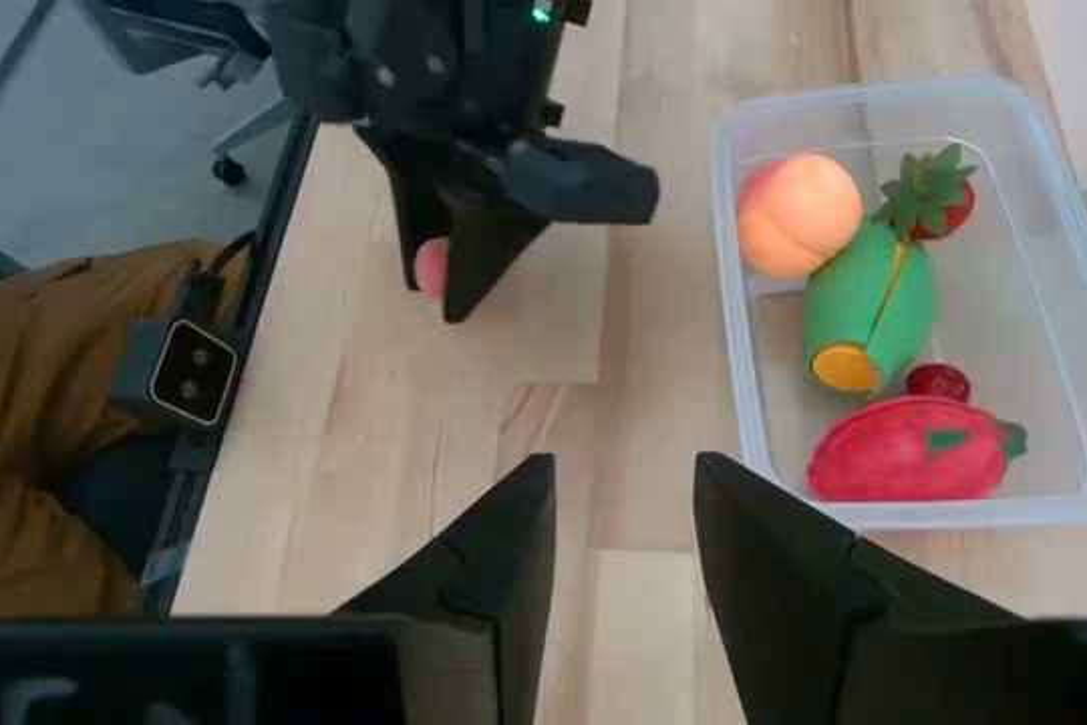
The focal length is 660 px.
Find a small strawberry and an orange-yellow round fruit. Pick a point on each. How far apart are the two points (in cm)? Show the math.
Small strawberry: pixel (928, 204), depth: about 26.7 cm
Orange-yellow round fruit: pixel (800, 200), depth: about 25.4 cm
Difference in the image plane: about 5.8 cm
Depth difference = 26.7 - 25.4 = 1.3 cm
Distance = sqrt(difference in the image plane^2 + depth difference^2) = sqrt(5.8^2 + 1.3^2) = 5.9 cm
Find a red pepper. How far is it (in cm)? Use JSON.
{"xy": [920, 446], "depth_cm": 23.1}
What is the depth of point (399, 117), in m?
0.22
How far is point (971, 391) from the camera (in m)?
0.28
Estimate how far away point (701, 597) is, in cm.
26.8
